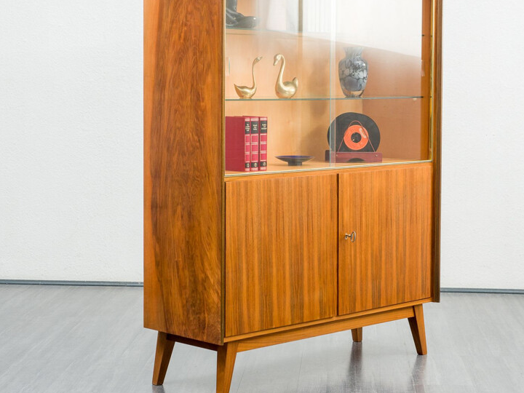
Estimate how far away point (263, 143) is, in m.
2.928
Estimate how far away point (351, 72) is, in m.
3.168
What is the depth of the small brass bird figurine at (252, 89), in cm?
291.2
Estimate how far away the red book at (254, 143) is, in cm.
288.9
